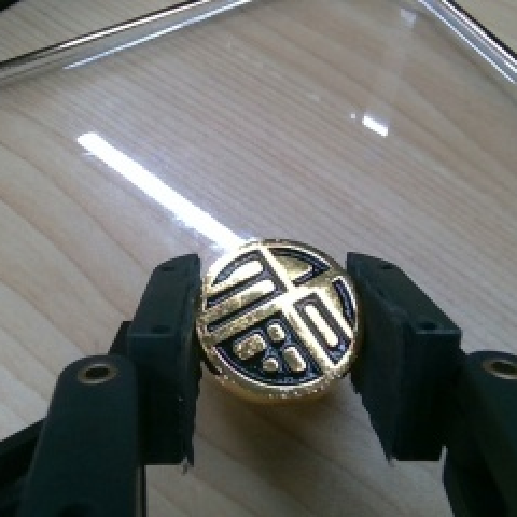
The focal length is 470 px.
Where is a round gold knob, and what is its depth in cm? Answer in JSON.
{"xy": [278, 319], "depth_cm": 8.3}
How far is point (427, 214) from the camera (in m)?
0.139
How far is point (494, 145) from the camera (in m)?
0.152
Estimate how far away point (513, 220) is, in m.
0.139
